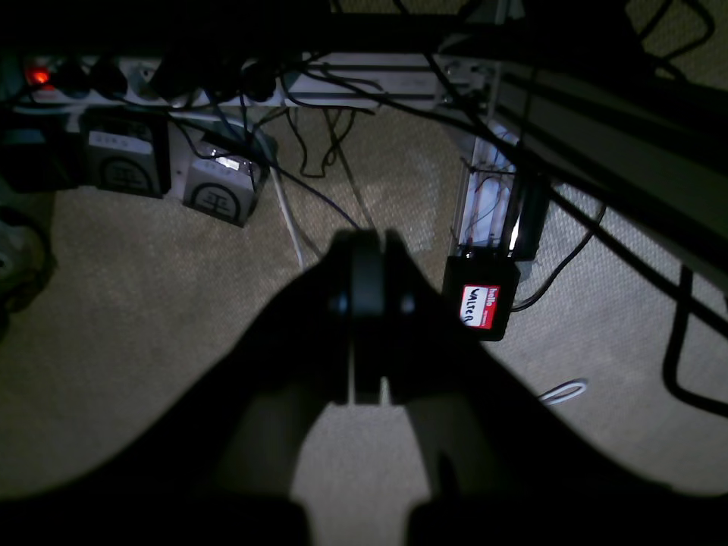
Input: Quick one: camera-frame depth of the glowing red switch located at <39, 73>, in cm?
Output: About 44.8 centimetres.
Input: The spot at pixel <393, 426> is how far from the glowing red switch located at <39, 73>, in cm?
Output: About 82.7 centimetres.
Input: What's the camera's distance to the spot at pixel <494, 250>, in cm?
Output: About 57.5 centimetres.
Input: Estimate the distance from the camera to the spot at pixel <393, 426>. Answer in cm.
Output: About 89.6 centimetres.
